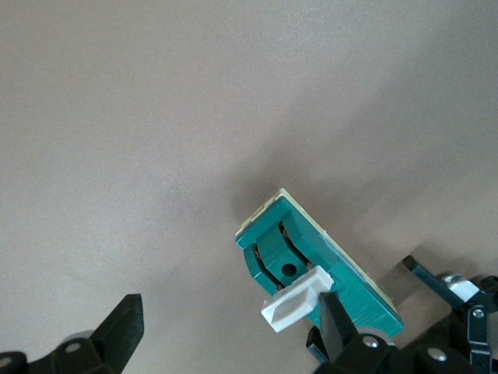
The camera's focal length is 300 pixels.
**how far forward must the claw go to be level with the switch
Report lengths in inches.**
0.9 inches

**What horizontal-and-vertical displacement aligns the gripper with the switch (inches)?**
right by 2.7 inches, up by 0.3 inches

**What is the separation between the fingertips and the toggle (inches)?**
1.4 inches

